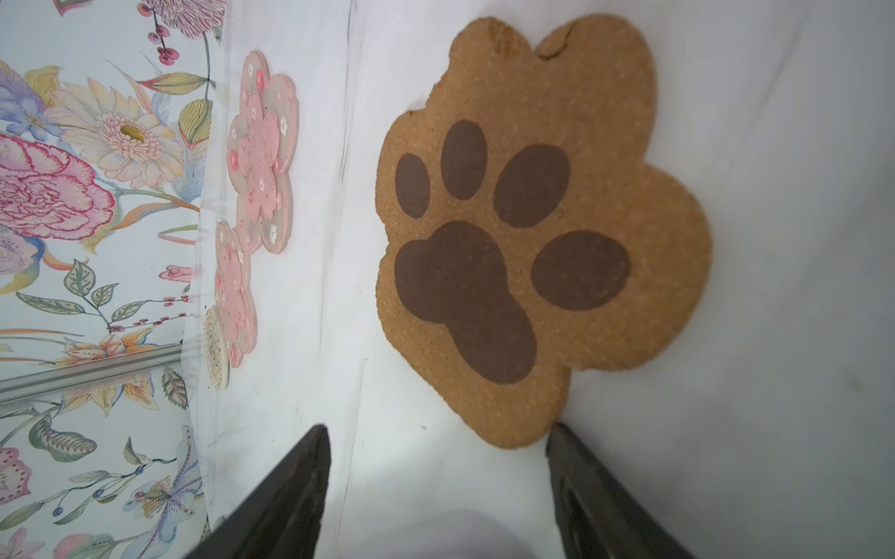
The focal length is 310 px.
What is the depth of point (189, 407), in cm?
65.9
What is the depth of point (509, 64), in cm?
9.1
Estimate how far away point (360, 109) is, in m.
0.156
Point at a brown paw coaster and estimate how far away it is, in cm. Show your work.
Position in the image: (548, 259)
Edges: (463, 30), (576, 368)
Size in the image = √((576 − 463)² + (368 − 30)²) = 356 px
Physical size ≈ 10.5 cm
Distance from the camera = focal length × physical size ÷ size in the image = 310 × 10.5 ÷ 356 = 9.1 cm
